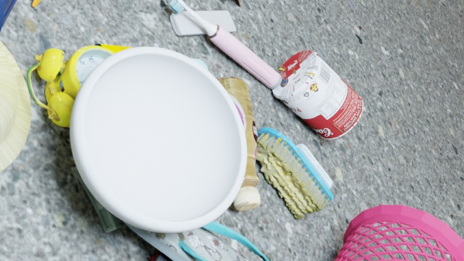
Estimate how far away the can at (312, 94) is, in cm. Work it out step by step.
Edges: (283, 63), (350, 129)
Physical size parallel to the image plane ≈ 14.3 cm
Apparent size = sqrt((350 - 283)^2 + (129 - 63)^2) = 94 px
Focal length ≈ 630 px
Depth = focal length * physical size / apparent size = 630 * 14.3 / 94 = 95.8 cm
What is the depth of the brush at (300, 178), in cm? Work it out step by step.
Edges: (260, 128), (321, 209)
Physical size parallel to the image plane ≈ 13.8 cm
Apparent size = sqrt((321 - 260)^2 + (209 - 128)^2) = 101 px
Depth = focal length * physical size / apparent size = 630 * 13.8 / 101 = 86.1 cm
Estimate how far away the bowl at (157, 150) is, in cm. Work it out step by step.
Edges: (157, 47), (157, 232)
Physical size parallel to the image plane ≈ 17.5 cm
Apparent size = 232 - 47 = 185 px
Depth = focal length * physical size / apparent size = 630 * 17.5 / 185 = 59.6 cm
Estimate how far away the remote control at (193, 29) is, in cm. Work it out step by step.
Edges: (171, 25), (233, 20)
Physical size parallel to the image plane ≈ 8.7 cm
Apparent size = sqrt((233 - 171)^2 + (25 - 20)^2) = 62 px
Depth = focal length * physical size / apparent size = 630 * 8.7 / 62 = 88.4 cm
